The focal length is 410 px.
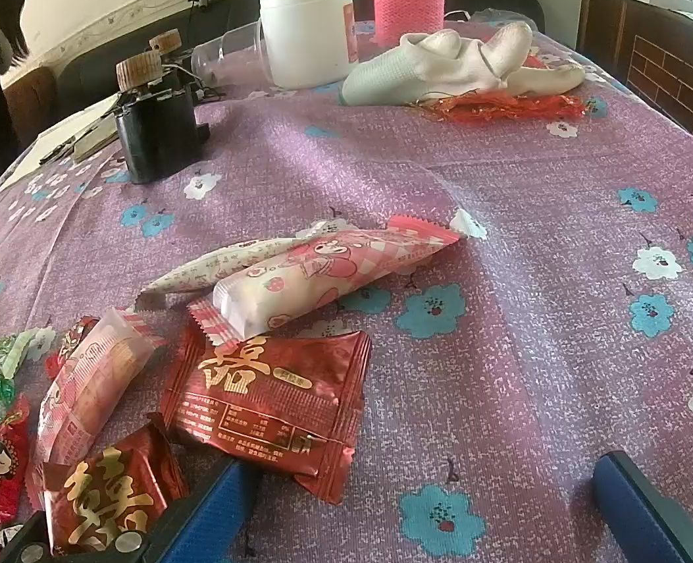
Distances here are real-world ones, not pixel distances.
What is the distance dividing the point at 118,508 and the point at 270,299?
0.082 metres

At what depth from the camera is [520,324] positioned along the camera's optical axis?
0.126 meters

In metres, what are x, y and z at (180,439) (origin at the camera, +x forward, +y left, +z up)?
(0.115, 0.055, -0.047)

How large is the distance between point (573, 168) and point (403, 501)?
194 mm

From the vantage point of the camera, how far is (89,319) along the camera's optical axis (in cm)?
15.8

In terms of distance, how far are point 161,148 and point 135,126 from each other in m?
0.026

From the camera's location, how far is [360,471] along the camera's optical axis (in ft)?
0.346

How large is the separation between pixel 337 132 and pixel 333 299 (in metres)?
0.136

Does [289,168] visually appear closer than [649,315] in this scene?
No

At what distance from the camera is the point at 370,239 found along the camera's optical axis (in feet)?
0.468

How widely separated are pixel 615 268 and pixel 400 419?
0.113m

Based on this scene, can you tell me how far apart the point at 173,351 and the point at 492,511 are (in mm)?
129

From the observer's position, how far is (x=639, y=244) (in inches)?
5.99

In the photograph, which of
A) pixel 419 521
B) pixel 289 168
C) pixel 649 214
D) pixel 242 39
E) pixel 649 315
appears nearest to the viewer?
pixel 419 521

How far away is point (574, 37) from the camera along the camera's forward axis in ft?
3.855

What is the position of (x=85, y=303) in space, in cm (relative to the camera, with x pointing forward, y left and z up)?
(18.8, 14.4, -0.6)

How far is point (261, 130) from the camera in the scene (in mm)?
257

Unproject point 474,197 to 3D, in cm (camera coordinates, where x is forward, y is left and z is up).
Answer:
(18.4, -6.0, 4.1)

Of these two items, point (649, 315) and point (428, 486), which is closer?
point (428, 486)

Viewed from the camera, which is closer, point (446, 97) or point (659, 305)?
point (659, 305)

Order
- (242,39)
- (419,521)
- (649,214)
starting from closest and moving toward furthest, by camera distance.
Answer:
(419,521)
(649,214)
(242,39)

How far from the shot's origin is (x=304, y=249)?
14.3cm

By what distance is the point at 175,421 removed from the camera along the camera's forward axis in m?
0.119
